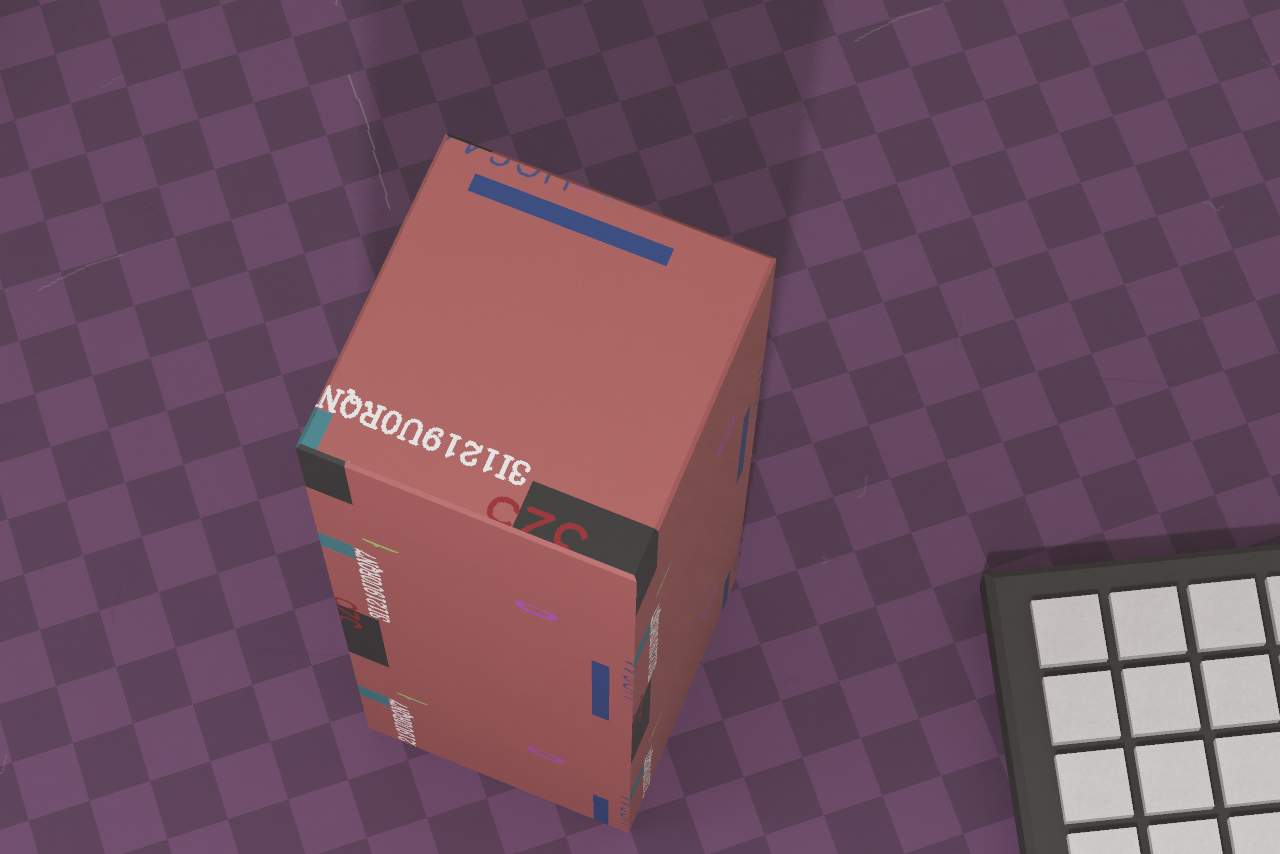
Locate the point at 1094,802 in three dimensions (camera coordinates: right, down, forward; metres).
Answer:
(0.106, 0.088, 0.748)

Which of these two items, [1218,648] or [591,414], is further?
[1218,648]

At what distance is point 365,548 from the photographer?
62.9 centimetres

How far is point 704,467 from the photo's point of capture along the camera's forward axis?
616 millimetres

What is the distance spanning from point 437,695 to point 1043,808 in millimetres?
147

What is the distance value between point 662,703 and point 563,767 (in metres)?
0.03

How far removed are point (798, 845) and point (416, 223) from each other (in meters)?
0.23

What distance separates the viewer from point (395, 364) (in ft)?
1.94

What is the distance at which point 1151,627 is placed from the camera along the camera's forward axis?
0.76 metres

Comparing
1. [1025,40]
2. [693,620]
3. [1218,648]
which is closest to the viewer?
[693,620]

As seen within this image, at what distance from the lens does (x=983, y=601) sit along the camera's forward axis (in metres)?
0.78

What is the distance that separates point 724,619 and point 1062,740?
0.287 feet

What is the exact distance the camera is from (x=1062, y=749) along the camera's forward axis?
75.6 centimetres

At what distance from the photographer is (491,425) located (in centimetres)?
58.7

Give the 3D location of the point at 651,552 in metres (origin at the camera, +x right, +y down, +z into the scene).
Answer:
(0.002, 0.023, 0.583)

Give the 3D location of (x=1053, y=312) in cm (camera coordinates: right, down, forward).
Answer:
(10.4, -2.9, 81.0)

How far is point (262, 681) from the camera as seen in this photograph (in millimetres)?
774

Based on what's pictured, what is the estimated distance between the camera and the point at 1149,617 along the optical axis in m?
0.76

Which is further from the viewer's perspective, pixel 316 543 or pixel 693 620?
pixel 316 543

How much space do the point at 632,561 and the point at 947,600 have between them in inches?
8.62

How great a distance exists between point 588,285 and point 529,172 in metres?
0.03

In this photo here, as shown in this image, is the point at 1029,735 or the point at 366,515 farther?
the point at 1029,735

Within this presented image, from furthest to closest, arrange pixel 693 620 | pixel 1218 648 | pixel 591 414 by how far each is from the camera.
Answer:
1. pixel 1218 648
2. pixel 693 620
3. pixel 591 414
